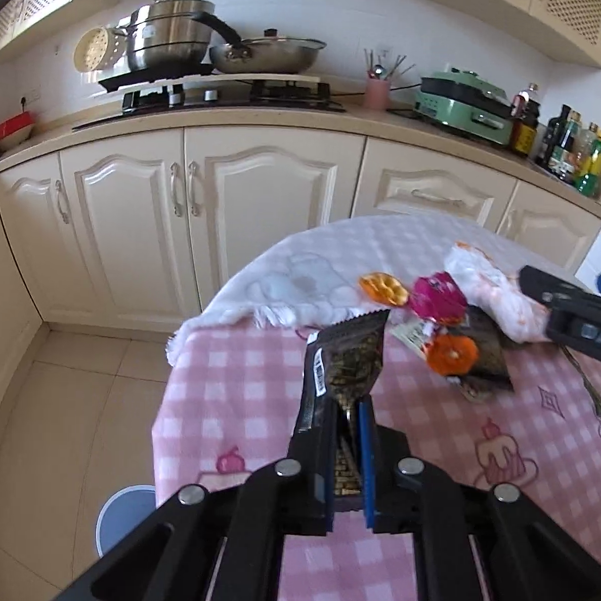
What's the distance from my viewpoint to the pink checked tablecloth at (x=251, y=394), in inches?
It's 6.9 in away.

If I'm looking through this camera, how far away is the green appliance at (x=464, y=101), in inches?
That's 24.6 in.

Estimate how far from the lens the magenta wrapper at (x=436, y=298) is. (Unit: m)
It's about 0.197 m away.

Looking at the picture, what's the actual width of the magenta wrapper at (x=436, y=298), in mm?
41 mm, roughly.

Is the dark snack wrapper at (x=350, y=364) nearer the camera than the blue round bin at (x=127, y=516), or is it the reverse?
The dark snack wrapper is closer.

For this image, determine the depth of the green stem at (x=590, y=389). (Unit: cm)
Estimated at 22.3 cm.

